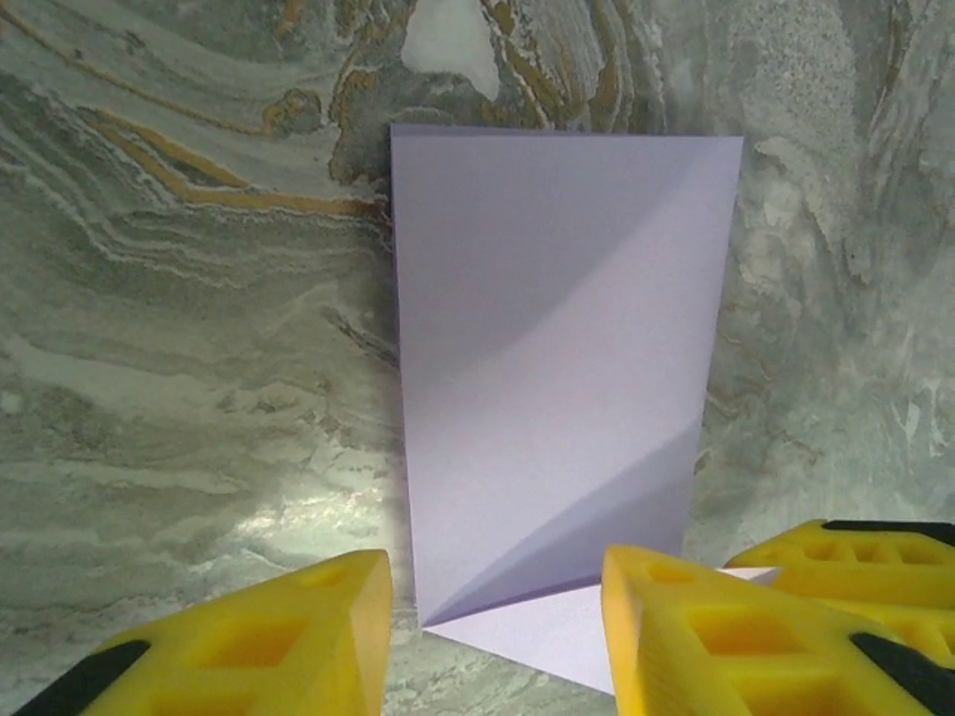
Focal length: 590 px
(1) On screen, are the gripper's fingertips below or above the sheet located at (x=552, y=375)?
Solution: below
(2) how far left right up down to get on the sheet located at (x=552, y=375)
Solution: right 14 millimetres; up 10 millimetres
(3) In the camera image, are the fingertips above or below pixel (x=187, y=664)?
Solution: above
